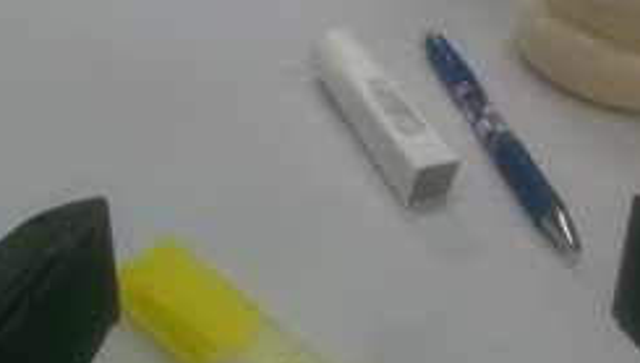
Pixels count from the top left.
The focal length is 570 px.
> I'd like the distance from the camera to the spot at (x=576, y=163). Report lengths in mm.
around 236 mm
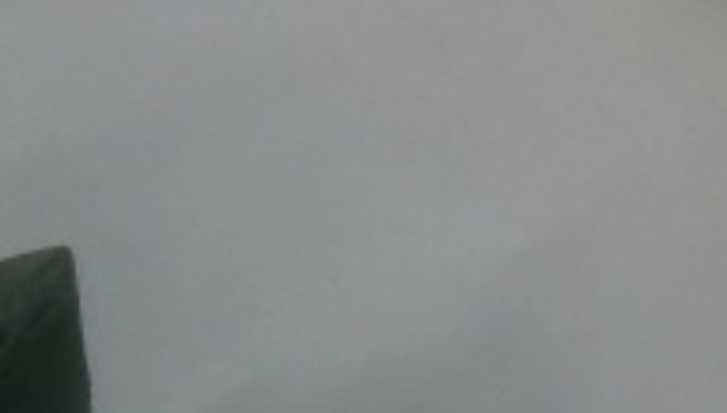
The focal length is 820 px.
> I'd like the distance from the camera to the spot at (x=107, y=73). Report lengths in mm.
around 166 mm
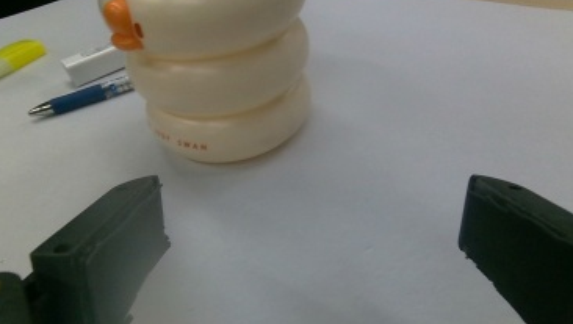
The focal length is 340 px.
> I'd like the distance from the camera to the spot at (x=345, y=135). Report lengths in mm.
around 209 mm
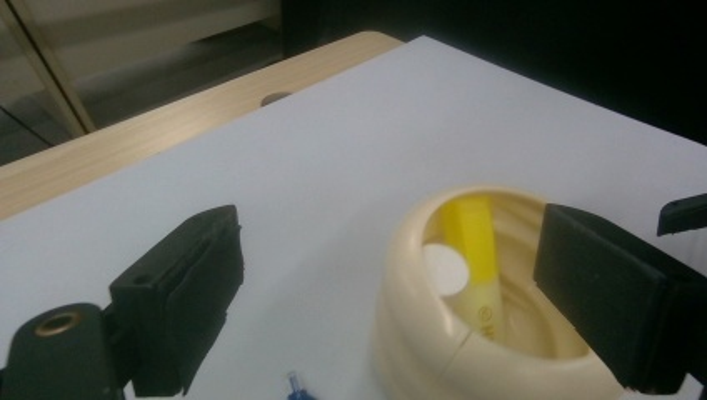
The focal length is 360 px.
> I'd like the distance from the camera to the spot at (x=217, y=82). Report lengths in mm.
around 1613 mm
